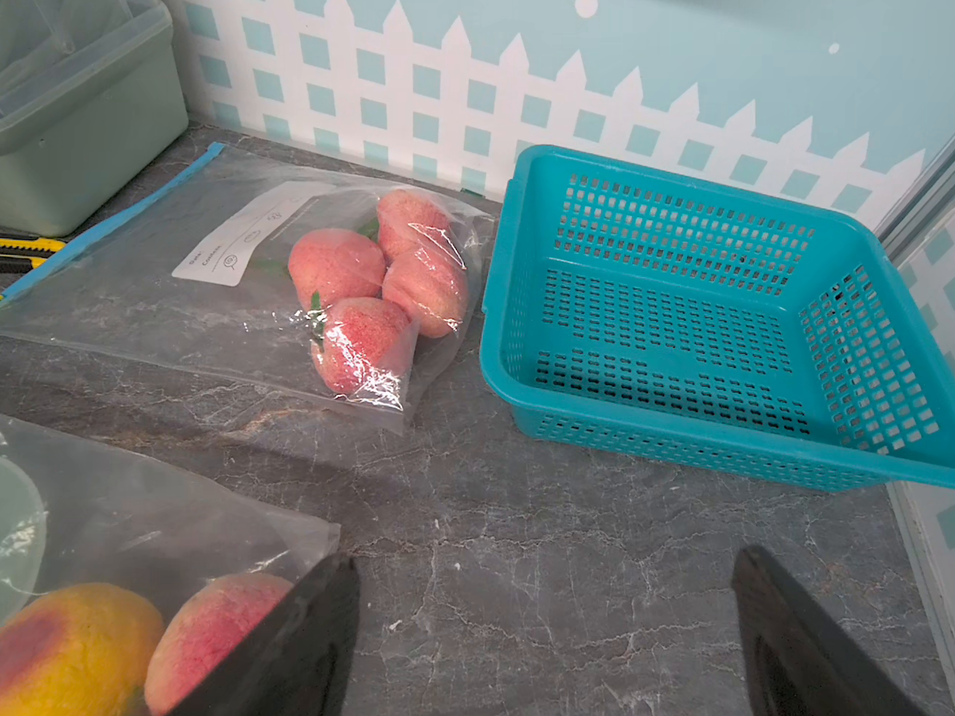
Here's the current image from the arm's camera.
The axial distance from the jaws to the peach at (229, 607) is 93 mm.
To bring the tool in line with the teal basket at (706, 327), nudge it right.
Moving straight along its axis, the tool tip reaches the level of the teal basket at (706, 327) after 389 mm.
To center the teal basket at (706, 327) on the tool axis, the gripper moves 166 mm to the right and 149 mm down.
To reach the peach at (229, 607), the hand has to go left.
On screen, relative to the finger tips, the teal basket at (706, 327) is higher.
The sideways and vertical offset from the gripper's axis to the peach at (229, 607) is 156 mm to the left and 141 mm down.
